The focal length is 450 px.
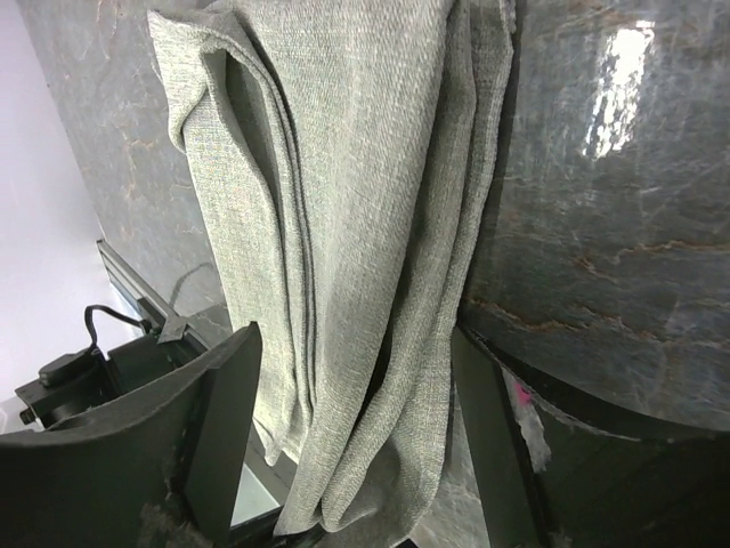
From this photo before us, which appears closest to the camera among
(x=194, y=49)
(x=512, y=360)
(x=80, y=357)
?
(x=512, y=360)

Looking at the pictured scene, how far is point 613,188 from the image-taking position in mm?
99

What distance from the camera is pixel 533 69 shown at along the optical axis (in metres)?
0.102

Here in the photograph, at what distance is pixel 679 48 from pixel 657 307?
0.176ft

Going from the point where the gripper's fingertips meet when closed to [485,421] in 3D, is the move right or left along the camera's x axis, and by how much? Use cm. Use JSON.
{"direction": "right", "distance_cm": 3.3}

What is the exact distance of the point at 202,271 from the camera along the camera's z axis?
34.5cm

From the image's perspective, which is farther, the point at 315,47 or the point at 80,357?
the point at 80,357

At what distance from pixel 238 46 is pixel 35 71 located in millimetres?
617

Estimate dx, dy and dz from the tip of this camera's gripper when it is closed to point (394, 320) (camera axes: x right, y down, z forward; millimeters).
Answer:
(12, -6, 2)

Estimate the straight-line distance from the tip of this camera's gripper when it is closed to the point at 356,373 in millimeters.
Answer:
15

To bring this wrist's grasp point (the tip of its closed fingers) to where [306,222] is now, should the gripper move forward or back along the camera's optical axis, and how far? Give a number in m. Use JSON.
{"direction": "forward", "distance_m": 0.044}

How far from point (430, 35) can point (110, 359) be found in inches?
19.09

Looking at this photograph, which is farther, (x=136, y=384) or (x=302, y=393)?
(x=136, y=384)

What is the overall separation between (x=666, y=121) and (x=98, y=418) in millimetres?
120

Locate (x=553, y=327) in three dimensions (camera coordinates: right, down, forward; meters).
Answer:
(0.053, 0.014, 0.124)

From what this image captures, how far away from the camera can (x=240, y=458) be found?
12.2 centimetres

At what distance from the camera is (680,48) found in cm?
8.1

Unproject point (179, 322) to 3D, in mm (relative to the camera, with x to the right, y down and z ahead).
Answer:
(-200, 52, 485)

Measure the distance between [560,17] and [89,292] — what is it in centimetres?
81.5

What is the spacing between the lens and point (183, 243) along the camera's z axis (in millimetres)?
359

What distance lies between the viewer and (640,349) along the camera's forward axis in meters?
0.107

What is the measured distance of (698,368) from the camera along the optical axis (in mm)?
99

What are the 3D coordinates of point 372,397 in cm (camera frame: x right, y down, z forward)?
(0.4, 4.6, 16.7)

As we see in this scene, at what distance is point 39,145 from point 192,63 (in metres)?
0.598

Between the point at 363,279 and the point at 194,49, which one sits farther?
the point at 194,49

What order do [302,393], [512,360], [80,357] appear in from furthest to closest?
[80,357]
[302,393]
[512,360]

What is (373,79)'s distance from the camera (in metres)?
0.115
